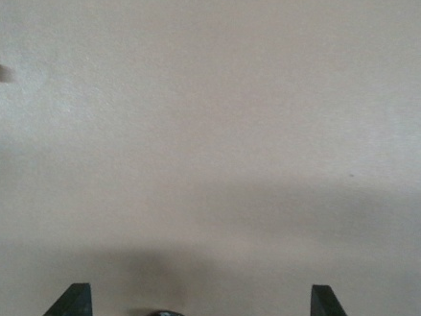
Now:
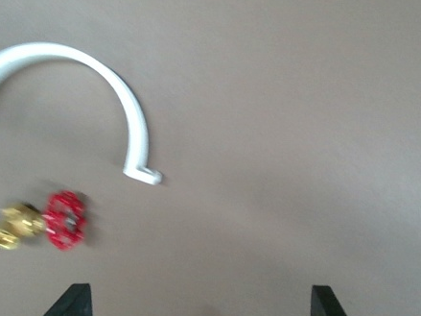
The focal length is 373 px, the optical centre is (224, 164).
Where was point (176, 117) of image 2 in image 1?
out of view
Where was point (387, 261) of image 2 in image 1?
[384, 94]
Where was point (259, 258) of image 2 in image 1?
[191, 150]
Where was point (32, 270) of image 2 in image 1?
out of view
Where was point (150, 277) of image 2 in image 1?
[33, 233]
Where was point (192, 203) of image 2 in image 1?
[58, 95]
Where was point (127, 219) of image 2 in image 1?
out of view
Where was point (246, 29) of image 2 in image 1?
out of view
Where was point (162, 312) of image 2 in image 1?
[72, 284]
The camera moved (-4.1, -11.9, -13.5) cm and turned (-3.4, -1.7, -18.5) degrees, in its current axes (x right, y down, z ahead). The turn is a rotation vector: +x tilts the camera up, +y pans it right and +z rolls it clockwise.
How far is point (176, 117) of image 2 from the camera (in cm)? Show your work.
Match in image 1: out of view, so can't triangulate
Estimated depth: about 34.5 cm
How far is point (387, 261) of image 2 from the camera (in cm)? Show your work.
Match in image 1: (384, 94)
Lens distortion: small
Corrected for the turn = (384, 94) rotated by (3.4, 1.7, 18.5) degrees = (417, 128)
Shift in y = 128 - 261 = -133 px
Pixels from centre = 128 - 164 = -36 px
Depth = (focal length * move down - pixels from centre * move ahead) / shift = (373 * (-11.9) - (-36) * (-13.5)) / (-133) = (-4438.7 - 486) / (-133) = -4924.7 / (-133) = 37.0 cm
